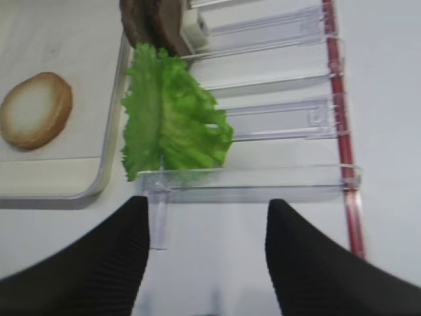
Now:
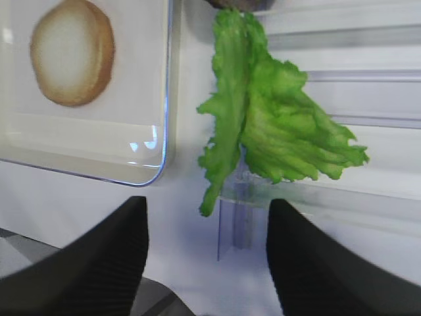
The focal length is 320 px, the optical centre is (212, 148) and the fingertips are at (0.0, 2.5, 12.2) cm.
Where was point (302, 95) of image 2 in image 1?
[187, 76]
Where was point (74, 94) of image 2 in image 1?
[31, 135]
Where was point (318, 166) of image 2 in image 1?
[211, 154]
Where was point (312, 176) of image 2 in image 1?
[209, 166]
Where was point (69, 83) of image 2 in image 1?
[28, 128]
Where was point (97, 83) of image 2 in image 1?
[53, 127]
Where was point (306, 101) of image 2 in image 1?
[189, 79]
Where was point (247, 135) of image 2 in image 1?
[162, 134]
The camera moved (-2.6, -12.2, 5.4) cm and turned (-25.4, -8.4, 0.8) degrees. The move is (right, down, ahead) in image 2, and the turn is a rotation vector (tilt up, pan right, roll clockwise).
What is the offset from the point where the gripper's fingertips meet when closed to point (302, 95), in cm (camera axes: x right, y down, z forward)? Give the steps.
Match in image 1: (187, 76)
Lens distortion: small
Without the rotation = (187, 76) rotated by (25.4, 8.4, -0.8) degrees = (232, -103)
Disparity in y = -103 - 95 = -198 px
Pixels from centre = -103 - 148 = -251 px
Depth = (focal length * move down - pixels from centre * move ahead) / disparity = (320 * (-12.2) - (-251) * 5.4) / (-198) = (-3904 - (-1355.4)) / (-198) = -2548.6 / (-198) = 12.9 cm
Right of the camera = (x - centre x) * depth / focal length = (302 - 212) * 12.9 / 320 = 3.6 cm
Down from the camera = (y - centre y) * depth / focal length = (95 - 148) * 12.9 / 320 = -2.1 cm
From the fingertips = (right, down, depth) - fingertips = (3.6, -2.1, 12.9) - (0.0, 2.5, 12.2) = (3.6, -4.6, 0.7) cm
Would the fingertips close on that exact spot? no
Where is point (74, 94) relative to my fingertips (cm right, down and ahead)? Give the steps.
Match in image 1: (31, 135)
Lens distortion: small
Without the rotation = (31, 135) rotated by (25.4, 8.4, -0.8) degrees = (71, -11)
Disparity in y = -11 - 94 = -105 px
Pixels from centre = -11 - 148 = -159 px
Depth = (focal length * move down - pixels from centre * move ahead) / disparity = (320 * (-12.2) - (-159) * 5.4) / (-105) = (-3904 - (-858.6)) / (-105) = -3045.4 / (-105) = 29.0 cm
Right of the camera = (x - centre x) * depth / focal length = (74 - 212) * 29.0 / 320 = -12.5 cm
Down from the camera = (y - centre y) * depth / focal length = (94 - 148) * 29.0 / 320 = -4.9 cm
From the fingertips = (right, down, depth) - fingertips = (-12.5, -4.9, 29.0) - (0.0, 2.5, 12.2) = (-12.5, -7.4, 16.8) cm
Would the fingertips close on that exact spot? no
